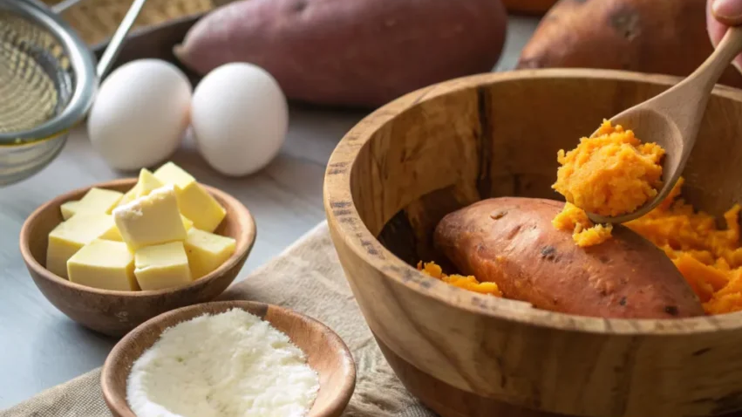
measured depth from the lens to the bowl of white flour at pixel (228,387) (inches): 24.0
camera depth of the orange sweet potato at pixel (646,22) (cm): 86.9
